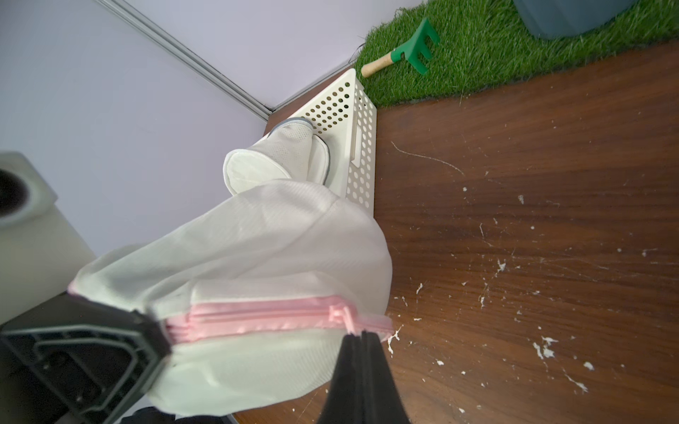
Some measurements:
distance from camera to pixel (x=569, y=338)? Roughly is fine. 188 millimetres
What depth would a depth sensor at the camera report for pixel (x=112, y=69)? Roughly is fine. 582 millimetres
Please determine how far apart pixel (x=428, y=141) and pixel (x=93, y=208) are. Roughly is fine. 743 millimetres
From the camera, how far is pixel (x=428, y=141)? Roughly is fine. 345 millimetres
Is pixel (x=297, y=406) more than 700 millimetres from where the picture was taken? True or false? false
